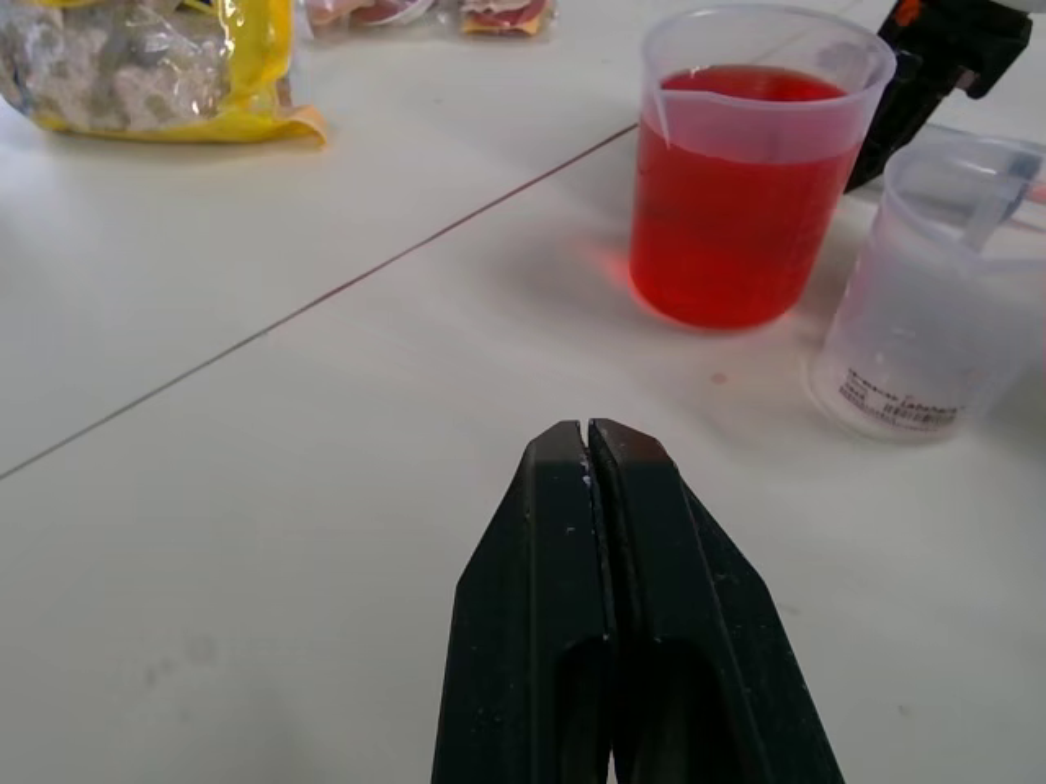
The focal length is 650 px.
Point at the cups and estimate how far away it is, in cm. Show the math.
Pixel: (938, 309)
Edges: (894, 439), (1007, 141)
Span in the image = √((1007 - 894)² + (439 - 141)²) = 319 px
True span ≈ 11.1 cm
Depth = focal length × true span / span in the image = 650 × 11.1 / 319 = 22.6 cm
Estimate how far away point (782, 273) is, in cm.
26.5
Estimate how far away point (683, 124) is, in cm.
23.0
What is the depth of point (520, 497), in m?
0.074
